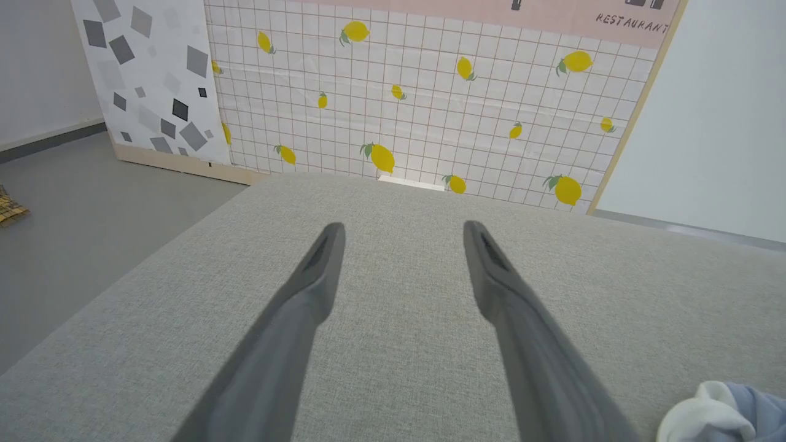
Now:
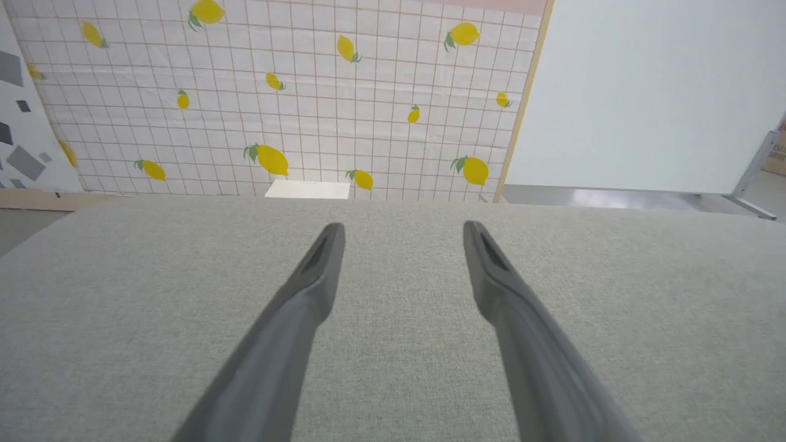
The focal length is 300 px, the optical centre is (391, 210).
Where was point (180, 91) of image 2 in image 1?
[322, 93]
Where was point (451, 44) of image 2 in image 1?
[562, 70]
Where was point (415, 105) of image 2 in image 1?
[518, 123]
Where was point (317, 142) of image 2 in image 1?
[423, 146]
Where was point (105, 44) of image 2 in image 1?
[273, 51]
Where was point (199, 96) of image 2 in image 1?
[335, 99]
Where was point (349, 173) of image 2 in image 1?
[445, 177]
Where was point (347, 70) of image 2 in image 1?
[461, 87]
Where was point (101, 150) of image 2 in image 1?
[251, 133]
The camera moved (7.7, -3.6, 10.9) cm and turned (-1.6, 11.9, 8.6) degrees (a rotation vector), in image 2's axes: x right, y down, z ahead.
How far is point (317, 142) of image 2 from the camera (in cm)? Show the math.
Same point in image 1: (423, 146)
Lens distortion: small
Corrected for the turn = (423, 146) rotated by (1.6, -11.9, -8.6) degrees = (350, 138)
Disparity in x = 350 − 317 = 33 px
Pixels from centre = 350 − 391 = -41 px
Depth = (focal length × move right − pixels from centre × move ahead) / disparity = (300 × 7.7 − (-41) × 10.9) / 33 = (2310 − (-446.9)) / 33 = 2756.9 / 33 = 83.5 cm
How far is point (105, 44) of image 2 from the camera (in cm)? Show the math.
Same point in image 1: (273, 51)
Lens distortion: too large to triangulate
Estimated depth ≈ 67.1 cm
